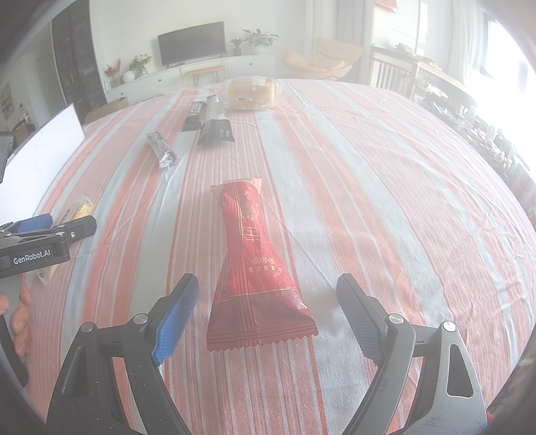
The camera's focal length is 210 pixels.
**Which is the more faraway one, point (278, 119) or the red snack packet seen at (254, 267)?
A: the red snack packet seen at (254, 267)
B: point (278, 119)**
B

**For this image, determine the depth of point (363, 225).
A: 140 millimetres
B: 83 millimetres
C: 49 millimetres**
A

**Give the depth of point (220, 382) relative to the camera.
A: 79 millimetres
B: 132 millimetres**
A

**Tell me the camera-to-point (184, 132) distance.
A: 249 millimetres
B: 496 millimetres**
A

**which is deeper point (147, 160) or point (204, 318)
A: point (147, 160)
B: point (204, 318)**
A

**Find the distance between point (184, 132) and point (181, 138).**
18 millimetres

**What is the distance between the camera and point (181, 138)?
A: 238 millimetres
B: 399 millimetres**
A

